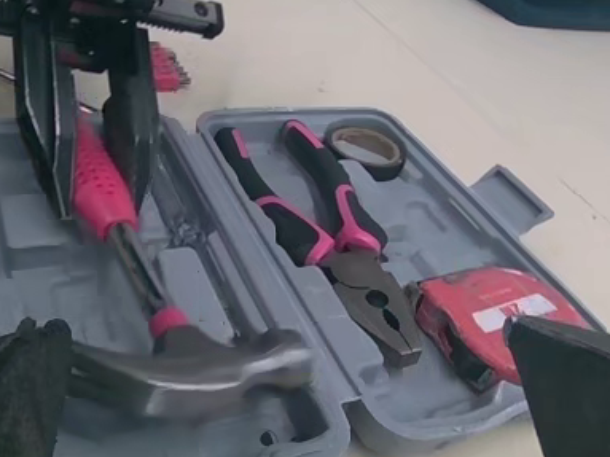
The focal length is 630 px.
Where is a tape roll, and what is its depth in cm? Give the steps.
Pixel: (368, 147)
Opposite edges: (333, 129), (400, 169)
Apparent size = √((400 - 333)² + (169 - 129)²) = 78 px
Actual size ≈ 4.3 cm
Depth = focal length · actual size / apparent size = 630 · 4.3 / 78 = 34.7 cm
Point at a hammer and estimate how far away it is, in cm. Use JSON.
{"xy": [195, 378], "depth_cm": 17.4}
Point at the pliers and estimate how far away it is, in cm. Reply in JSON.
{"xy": [348, 253], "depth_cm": 25.5}
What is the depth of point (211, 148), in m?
0.292
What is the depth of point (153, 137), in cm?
25.1
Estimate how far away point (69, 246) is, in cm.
23.0
